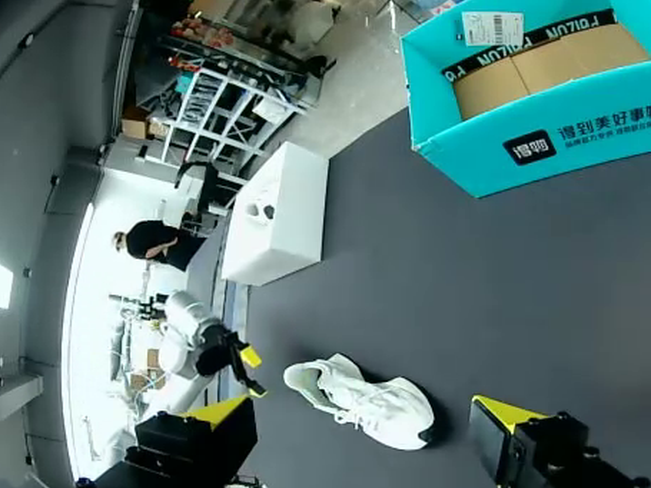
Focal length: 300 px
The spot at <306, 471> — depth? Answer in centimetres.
The camera is 57.7 centimetres from the spot at <306, 471>.
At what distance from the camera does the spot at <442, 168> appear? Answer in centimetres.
That's 36.3 centimetres.
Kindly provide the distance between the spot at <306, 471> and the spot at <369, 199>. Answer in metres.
It comes to 0.663 metres.
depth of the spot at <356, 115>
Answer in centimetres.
It's about 243.2 centimetres away.
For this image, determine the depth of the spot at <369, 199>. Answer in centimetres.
Maybe 63.7 centimetres.
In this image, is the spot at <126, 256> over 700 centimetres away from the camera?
no
